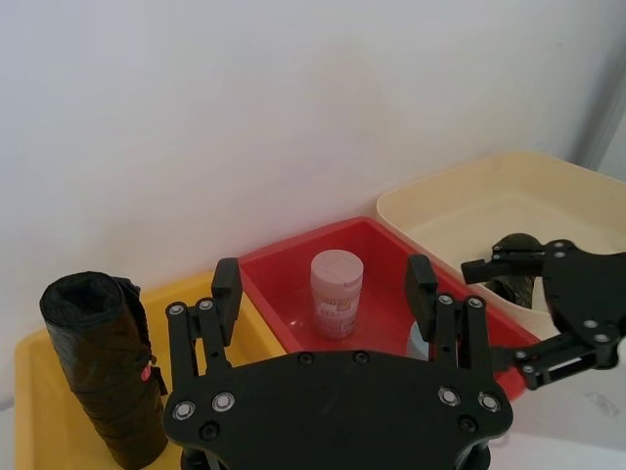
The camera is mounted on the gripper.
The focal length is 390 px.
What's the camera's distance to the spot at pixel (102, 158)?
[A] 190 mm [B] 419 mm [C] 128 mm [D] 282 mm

D

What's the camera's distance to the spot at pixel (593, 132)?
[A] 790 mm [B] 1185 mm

A

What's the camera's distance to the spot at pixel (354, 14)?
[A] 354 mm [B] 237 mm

A

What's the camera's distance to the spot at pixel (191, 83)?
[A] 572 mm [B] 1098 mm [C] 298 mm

C

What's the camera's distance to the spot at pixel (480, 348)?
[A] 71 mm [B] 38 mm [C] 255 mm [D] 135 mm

D

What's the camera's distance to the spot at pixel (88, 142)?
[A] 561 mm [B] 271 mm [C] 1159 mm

B

